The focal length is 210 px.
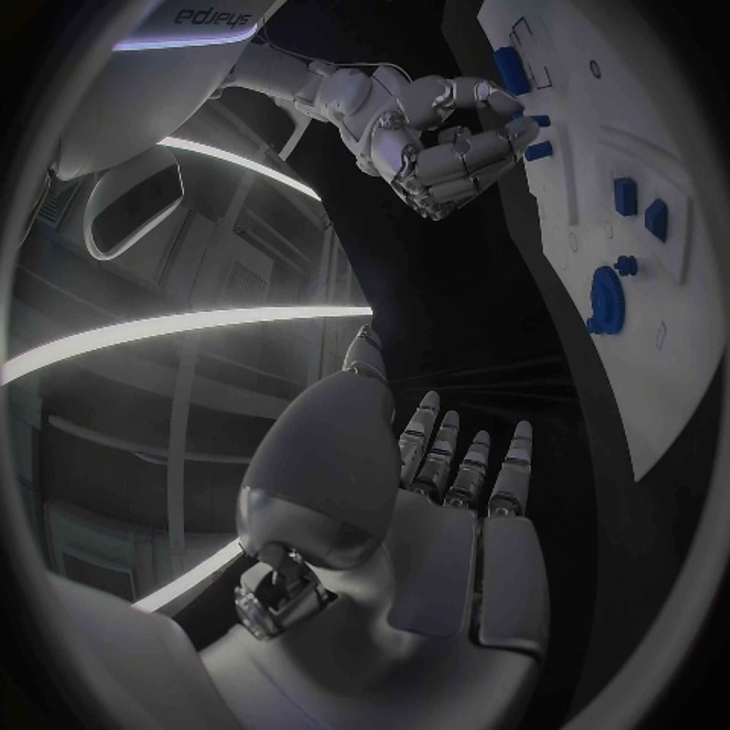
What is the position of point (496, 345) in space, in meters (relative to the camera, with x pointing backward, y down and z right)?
(-1.158, -0.104, 0.818)

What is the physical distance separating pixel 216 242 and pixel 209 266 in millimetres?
300

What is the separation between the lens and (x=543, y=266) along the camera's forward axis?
34.2 cm

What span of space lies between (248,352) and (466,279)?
2.183 m

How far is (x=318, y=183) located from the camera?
140.3 centimetres

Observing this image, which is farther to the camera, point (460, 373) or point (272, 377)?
point (272, 377)

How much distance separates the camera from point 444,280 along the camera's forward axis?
1253mm

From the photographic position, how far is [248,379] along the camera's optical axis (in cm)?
208.3

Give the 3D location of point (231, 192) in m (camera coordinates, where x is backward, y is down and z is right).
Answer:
(-2.006, -1.863, -1.822)

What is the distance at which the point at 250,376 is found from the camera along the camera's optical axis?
6.823 ft

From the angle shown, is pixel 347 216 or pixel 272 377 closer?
pixel 347 216

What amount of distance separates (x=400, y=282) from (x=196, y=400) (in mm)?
2074

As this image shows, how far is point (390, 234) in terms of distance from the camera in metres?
1.375

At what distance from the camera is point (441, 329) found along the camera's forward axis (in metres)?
1.405

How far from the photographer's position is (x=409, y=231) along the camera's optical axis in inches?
49.61

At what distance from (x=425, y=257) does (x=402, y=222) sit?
0.251m

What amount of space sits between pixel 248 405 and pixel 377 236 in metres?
1.874

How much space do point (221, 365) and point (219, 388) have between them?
0.730 ft

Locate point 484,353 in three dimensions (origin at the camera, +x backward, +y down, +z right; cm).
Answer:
(-124.6, -6.8, 77.8)

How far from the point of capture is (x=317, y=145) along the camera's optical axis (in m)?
1.154

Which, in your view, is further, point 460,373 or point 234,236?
point 234,236
